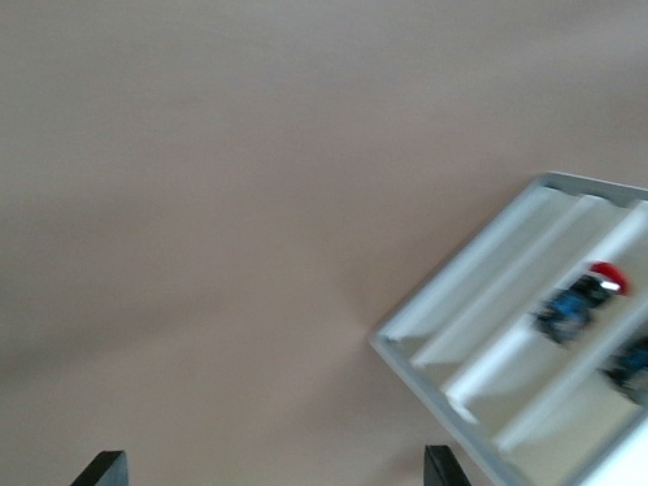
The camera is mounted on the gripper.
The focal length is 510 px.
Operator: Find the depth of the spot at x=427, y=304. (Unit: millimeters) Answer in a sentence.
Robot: In this image, the depth of the spot at x=427, y=304 is roughly 575 mm.
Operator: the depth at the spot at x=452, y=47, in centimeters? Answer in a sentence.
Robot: The depth of the spot at x=452, y=47 is 51.6 cm.
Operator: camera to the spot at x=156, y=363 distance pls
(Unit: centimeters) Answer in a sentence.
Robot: Relative to the camera, the spot at x=156, y=363 sits at a depth of 51.9 cm.
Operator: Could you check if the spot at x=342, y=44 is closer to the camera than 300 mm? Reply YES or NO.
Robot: NO
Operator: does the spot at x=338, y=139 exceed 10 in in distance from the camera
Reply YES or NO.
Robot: YES
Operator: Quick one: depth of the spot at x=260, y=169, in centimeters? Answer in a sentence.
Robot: The spot at x=260, y=169 lies at roughly 49.3 cm from the camera.
